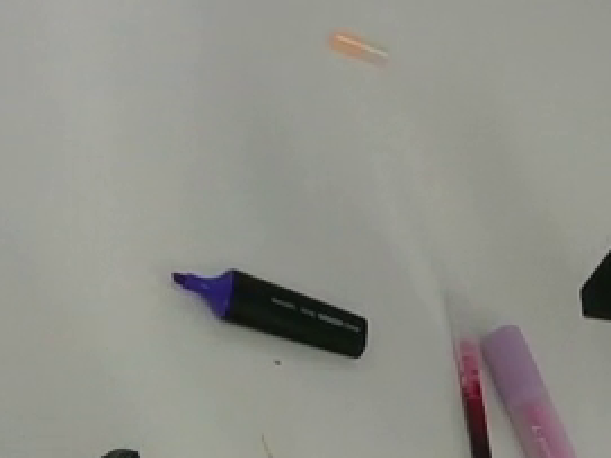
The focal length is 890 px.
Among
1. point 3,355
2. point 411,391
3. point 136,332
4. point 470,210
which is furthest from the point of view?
point 470,210

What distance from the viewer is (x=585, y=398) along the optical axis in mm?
494

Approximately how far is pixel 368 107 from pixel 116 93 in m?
0.161

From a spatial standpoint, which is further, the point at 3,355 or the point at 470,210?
the point at 470,210

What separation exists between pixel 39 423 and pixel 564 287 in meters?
0.330

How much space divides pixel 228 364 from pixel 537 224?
0.255m

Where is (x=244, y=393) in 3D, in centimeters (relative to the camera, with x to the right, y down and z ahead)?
(-2.8, 7.6, 40.9)

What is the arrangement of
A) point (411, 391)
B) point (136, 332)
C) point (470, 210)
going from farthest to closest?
point (470, 210)
point (411, 391)
point (136, 332)

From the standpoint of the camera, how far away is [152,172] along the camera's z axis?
469 mm

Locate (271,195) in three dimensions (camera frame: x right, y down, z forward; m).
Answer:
(-0.017, -0.017, 0.493)

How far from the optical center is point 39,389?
1.224ft

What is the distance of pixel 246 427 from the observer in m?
0.398

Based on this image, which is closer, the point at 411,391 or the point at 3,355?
the point at 3,355

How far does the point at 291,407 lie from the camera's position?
1.359 feet

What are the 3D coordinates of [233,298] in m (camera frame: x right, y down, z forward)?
(-0.033, 0.033, 0.420)

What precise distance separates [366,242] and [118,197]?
0.136 meters

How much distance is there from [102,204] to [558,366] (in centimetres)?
26.6

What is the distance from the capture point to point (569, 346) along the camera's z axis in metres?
0.516

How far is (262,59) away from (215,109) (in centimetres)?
6.1

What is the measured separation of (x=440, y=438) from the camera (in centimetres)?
43.6

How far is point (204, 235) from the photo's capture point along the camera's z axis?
457 mm

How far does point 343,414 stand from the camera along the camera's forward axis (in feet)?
1.388
